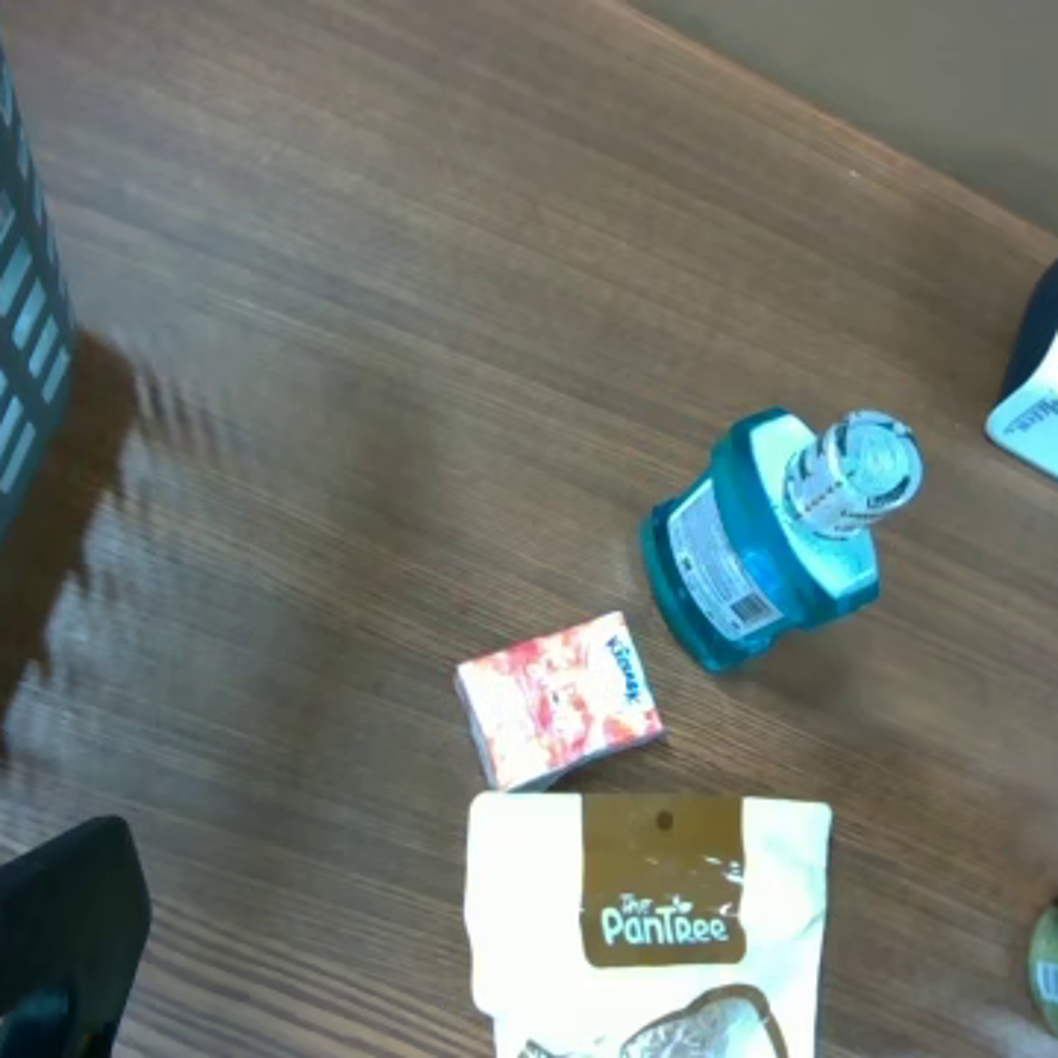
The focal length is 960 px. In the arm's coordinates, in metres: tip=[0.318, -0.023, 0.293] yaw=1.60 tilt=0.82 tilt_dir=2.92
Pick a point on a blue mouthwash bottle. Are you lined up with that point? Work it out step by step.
Blue mouthwash bottle: pixel (759, 542)
Going straight down, the gripper lands at: (420, 856)
Offset right in the image ≈ 0.096 m
Offset up in the image ≈ 0.101 m
Image right, in the arm's axes = (cos(yaw), sin(yaw)) = (cos(1.60), sin(1.60)) = (-0.029, 1.000)
Image up, in the arm's axes = (-sin(yaw), cos(yaw)) = (-1.000, -0.029)
Move = offset right * image right + offset up * image up = 0.096 * (-0.029, 1.000) + 0.101 * (-1.000, -0.029) = (-0.104, 0.093) m
New position = tip + move = (0.318, -0.023) + (-0.104, 0.093) = (0.214, 0.070) m
Length of the move = sqrt((-0.104)^2 + 0.093^2) = 0.140 m
Lined up (within 0.02 m)? 0.140 >= 0.02, so no
